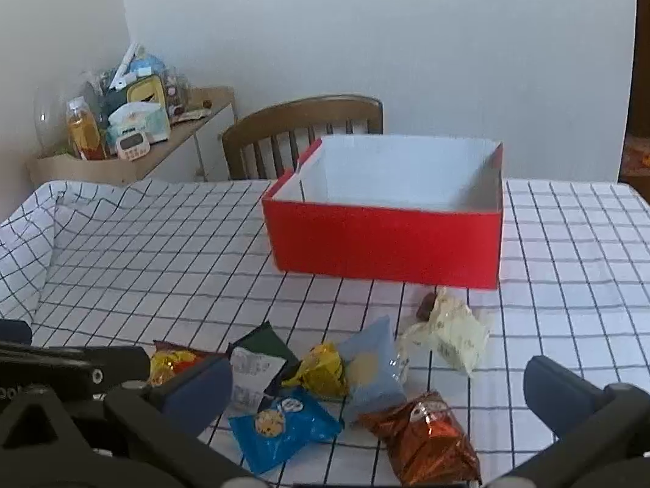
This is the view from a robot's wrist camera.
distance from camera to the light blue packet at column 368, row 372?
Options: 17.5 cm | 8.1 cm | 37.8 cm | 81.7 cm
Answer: 37.8 cm
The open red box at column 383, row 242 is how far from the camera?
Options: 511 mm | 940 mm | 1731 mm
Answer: 511 mm
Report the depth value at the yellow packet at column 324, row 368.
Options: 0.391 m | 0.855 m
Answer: 0.391 m
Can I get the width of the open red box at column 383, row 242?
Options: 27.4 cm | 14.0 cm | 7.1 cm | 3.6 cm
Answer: 27.4 cm
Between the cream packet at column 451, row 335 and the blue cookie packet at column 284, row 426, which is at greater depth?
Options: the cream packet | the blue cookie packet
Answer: the cream packet
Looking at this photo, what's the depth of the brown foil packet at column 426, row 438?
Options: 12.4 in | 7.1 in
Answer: 12.4 in
